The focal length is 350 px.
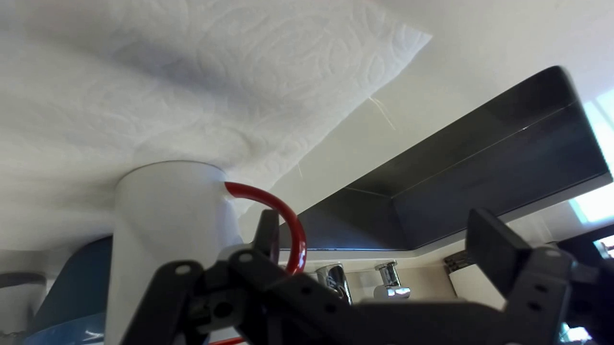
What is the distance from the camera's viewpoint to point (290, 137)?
0.725 feet

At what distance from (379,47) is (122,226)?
168 mm

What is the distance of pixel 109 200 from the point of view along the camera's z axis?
23.9 cm

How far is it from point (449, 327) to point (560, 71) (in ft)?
0.722

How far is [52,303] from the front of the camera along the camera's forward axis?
9.57 inches

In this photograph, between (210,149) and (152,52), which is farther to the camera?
(210,149)

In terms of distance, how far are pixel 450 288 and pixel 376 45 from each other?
3.136ft

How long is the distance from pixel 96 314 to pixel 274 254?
0.565ft

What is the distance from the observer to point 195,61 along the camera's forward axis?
5.89 inches

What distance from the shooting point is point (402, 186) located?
2.774 feet

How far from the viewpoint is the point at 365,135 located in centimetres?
24.5

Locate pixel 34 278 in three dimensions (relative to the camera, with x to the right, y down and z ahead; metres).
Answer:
(-0.251, 0.095, 0.321)

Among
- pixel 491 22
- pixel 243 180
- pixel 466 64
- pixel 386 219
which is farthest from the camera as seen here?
pixel 386 219

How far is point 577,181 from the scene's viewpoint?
2.098 ft

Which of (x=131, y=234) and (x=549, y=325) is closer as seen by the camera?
(x=549, y=325)

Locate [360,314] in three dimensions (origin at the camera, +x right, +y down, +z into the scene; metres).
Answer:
(0.012, 0.032, 0.080)

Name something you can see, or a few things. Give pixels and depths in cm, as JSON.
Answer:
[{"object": "cup", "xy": [167, 215], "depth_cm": 19.4}, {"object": "bowl", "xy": [82, 288], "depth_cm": 24.6}]

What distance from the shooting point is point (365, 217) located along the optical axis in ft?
2.502
